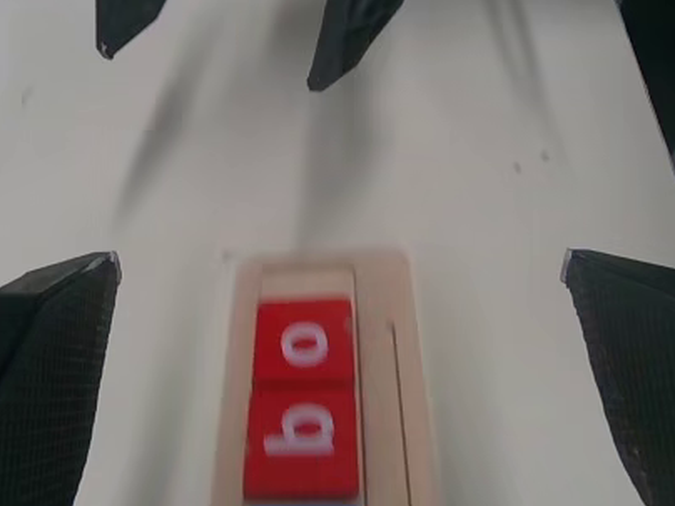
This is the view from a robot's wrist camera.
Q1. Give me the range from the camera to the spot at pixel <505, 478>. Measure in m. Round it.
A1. 0.18 meters

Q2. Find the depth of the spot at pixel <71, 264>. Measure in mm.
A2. 91 millimeters

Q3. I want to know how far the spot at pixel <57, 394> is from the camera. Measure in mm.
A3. 76 millimeters

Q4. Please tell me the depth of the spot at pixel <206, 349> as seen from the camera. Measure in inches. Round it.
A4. 8 inches

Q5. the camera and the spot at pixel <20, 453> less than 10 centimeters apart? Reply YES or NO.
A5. YES

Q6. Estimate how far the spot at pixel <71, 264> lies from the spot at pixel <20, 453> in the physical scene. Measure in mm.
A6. 31 millimeters

